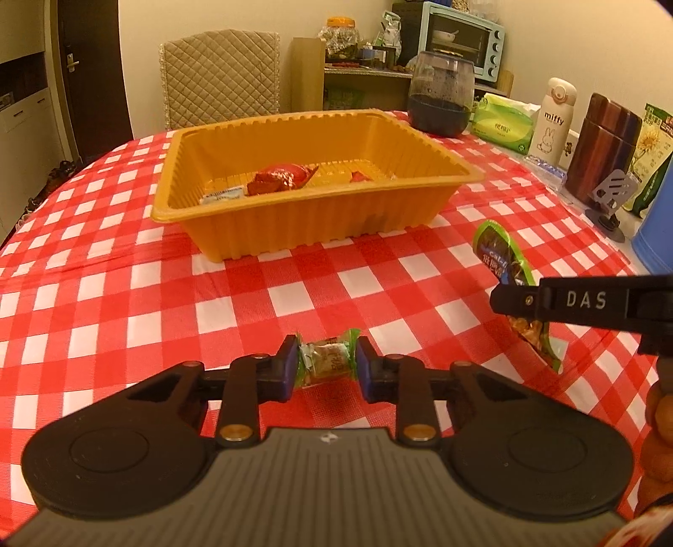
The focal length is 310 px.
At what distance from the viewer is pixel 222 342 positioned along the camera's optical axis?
0.637 feet

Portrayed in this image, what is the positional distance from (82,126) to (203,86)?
2378mm

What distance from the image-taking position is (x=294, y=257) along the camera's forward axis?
0.843 ft

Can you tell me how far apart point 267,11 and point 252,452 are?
144.4cm

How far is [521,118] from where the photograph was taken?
0.52 metres

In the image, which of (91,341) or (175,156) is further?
(175,156)

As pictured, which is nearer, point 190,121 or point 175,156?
point 175,156

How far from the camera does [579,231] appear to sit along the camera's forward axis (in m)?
0.33

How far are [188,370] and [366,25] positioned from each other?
1.54m

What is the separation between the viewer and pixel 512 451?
47 millimetres

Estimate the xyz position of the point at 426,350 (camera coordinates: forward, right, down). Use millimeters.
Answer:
(197, 66, 57)

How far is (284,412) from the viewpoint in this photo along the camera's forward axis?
162 mm

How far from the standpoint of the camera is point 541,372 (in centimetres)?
18.0

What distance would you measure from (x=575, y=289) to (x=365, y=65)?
3.900 ft

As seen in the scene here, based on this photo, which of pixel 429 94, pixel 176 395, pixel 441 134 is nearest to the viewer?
pixel 176 395

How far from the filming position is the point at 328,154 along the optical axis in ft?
1.29

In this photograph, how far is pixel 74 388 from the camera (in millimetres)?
149

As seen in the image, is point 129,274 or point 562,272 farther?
point 562,272

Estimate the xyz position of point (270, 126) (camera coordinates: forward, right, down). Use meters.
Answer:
(0.353, -0.070, -0.170)

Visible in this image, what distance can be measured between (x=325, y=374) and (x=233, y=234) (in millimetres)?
134

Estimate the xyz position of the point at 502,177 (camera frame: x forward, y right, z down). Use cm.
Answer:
(41.6, 26.7, -13.5)

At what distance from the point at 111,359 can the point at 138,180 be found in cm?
28.0

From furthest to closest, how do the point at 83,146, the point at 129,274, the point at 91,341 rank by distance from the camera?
the point at 83,146 > the point at 129,274 > the point at 91,341
